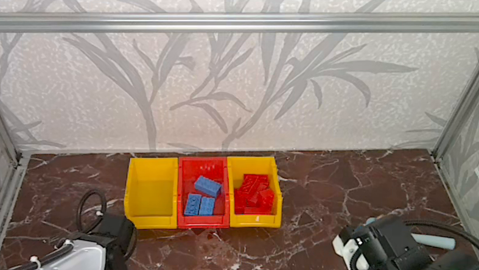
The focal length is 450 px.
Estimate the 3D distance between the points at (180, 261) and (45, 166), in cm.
48.3
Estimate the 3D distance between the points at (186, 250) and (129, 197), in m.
0.183
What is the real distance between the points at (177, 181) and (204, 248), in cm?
17.4
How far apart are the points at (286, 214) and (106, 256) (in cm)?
53.9
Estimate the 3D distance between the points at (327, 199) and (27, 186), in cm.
77.5
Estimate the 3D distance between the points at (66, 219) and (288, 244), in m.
0.540
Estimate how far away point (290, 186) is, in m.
1.165
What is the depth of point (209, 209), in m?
1.088
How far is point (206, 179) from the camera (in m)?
1.140
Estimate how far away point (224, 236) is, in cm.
105.9
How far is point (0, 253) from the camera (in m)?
1.037
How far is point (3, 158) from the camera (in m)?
1.237
